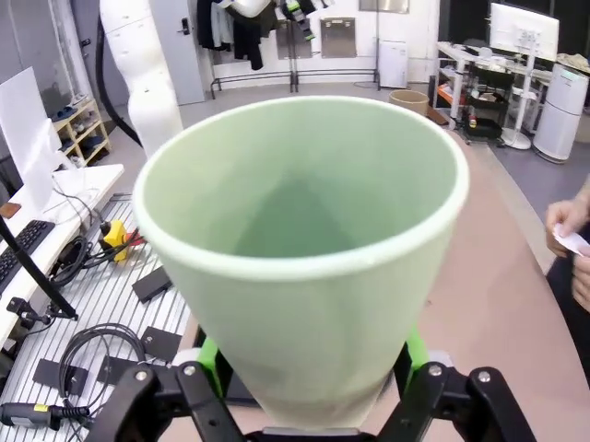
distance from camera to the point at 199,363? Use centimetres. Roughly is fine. About 10 centimetres.
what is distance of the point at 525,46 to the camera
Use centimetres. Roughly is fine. About 203 centimetres.
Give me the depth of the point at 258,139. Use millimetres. About 107 millimetres.
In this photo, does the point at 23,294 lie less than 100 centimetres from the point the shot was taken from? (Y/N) Y.
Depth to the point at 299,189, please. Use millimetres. About 121 millimetres.
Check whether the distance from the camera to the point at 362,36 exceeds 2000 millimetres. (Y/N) Y.
